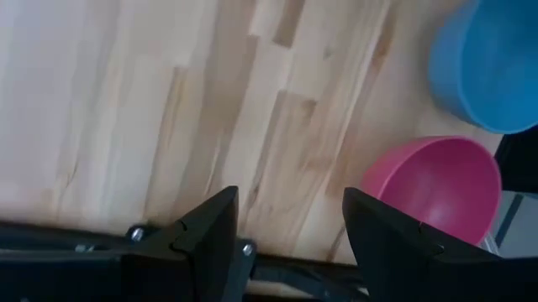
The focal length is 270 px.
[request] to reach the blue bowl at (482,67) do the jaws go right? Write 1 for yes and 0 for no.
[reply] 1
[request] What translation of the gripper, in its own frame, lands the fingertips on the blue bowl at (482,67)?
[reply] 23.9 cm to the right / 4.2 cm up / 23.7 cm forward
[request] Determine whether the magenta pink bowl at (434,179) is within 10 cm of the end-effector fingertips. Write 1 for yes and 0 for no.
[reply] 0
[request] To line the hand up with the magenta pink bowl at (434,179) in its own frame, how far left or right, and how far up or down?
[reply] 18.1 cm to the right / 8.2 cm down
